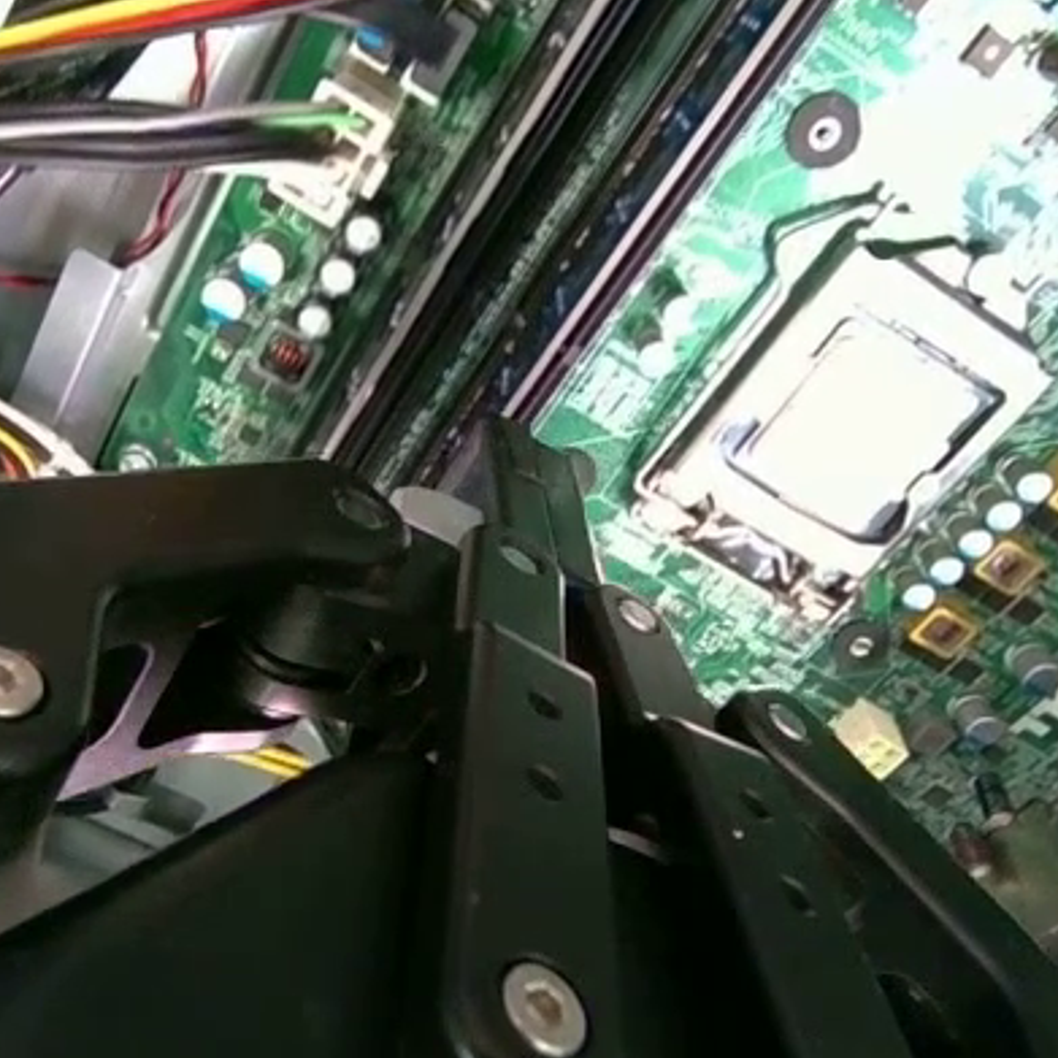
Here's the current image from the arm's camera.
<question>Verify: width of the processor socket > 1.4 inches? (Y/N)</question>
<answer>Y.</answer>
